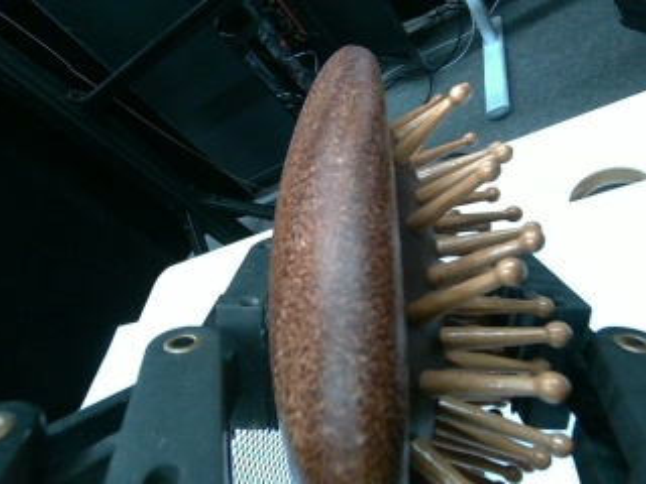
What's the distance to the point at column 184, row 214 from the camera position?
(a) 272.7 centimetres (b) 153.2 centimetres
(b) 153.2 centimetres
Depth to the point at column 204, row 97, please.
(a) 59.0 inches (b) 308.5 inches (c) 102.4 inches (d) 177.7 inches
(a) 59.0 inches
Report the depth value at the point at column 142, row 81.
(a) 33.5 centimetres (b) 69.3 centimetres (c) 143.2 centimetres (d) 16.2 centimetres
(c) 143.2 centimetres
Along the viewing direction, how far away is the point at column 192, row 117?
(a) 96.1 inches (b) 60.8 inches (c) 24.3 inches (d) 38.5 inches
(b) 60.8 inches
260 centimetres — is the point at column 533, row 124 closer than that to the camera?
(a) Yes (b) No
(a) Yes
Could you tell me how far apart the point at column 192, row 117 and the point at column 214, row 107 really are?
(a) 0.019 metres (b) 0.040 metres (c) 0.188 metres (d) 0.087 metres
(d) 0.087 metres
